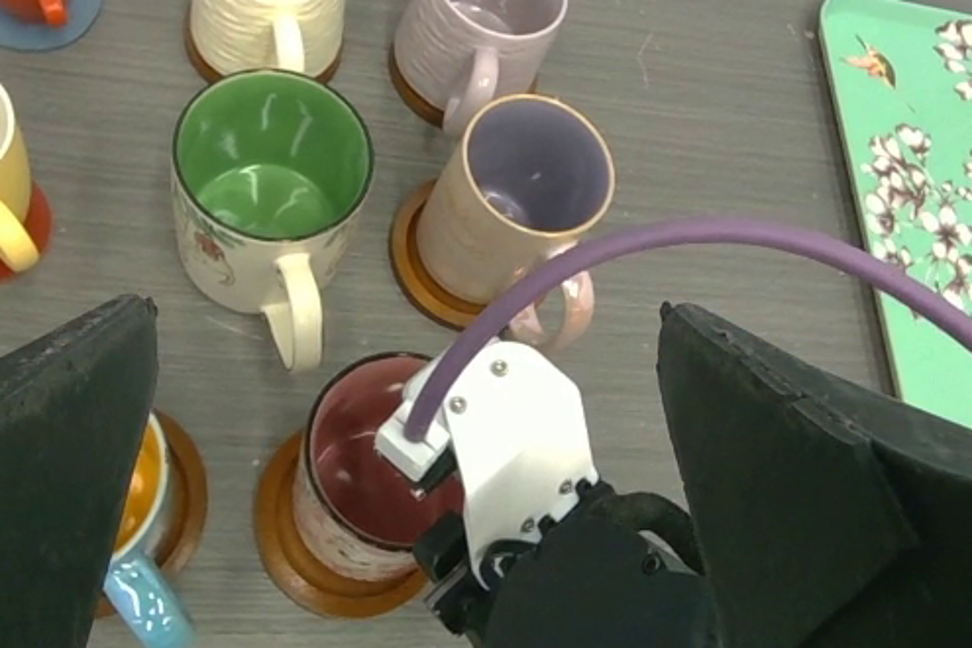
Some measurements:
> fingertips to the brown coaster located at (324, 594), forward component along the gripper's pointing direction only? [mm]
51 mm.
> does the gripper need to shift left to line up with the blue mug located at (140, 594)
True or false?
True.
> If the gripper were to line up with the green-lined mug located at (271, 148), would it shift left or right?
Left.
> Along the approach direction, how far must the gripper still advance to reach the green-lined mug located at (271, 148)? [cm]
28.1 cm.
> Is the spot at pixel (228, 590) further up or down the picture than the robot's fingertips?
Down.
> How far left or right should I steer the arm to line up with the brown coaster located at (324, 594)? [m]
Left by 0.047 m.
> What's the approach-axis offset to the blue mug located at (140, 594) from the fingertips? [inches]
0.7 in.
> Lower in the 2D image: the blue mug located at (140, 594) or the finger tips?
The blue mug located at (140, 594).
